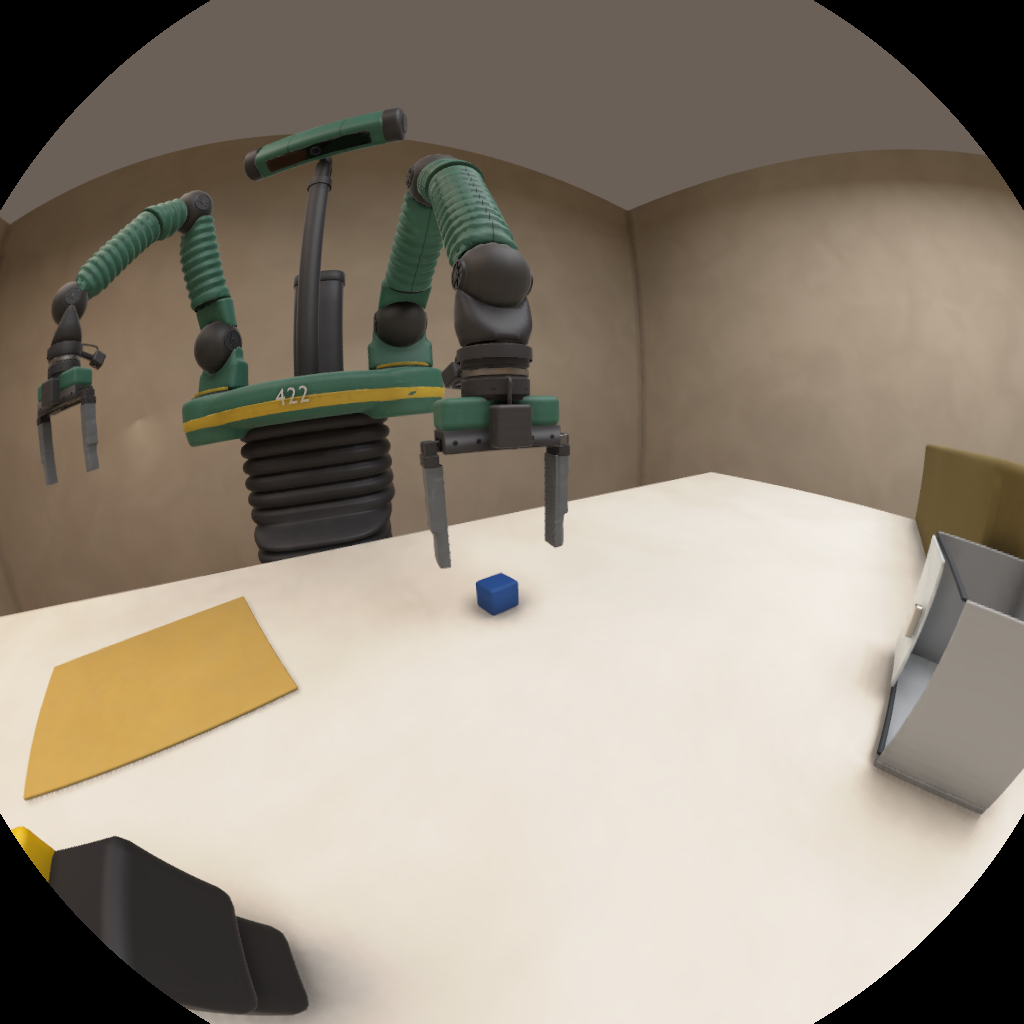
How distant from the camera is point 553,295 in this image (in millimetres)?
2063

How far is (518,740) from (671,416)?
2724 mm

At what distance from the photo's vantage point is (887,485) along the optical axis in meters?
1.195

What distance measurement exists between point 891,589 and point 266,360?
7.175ft

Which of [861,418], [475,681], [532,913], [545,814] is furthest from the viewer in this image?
[861,418]

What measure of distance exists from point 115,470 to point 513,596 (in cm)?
207.5

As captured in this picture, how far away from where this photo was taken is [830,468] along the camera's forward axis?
1512 millimetres

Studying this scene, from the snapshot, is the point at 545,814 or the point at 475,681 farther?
the point at 475,681

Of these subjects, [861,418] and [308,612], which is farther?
[861,418]

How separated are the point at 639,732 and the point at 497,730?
102mm

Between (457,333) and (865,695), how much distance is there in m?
0.495

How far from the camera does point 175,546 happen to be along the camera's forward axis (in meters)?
1.240

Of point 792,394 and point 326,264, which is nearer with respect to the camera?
point 326,264

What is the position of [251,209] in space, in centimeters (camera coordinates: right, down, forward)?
(-134.0, -155.6, 100.7)

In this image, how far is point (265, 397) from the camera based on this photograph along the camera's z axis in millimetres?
461

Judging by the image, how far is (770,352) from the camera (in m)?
1.685

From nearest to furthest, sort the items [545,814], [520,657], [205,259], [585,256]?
[545,814], [520,657], [205,259], [585,256]

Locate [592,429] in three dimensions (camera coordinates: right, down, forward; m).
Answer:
(0.577, -0.592, 2.480)

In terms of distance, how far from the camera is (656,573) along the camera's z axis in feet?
1.486

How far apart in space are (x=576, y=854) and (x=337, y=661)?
26.3 cm

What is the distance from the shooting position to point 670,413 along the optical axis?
248.7 centimetres

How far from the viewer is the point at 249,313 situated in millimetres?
1213

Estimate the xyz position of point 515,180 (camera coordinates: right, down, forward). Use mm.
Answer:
(24, -2241, 1687)
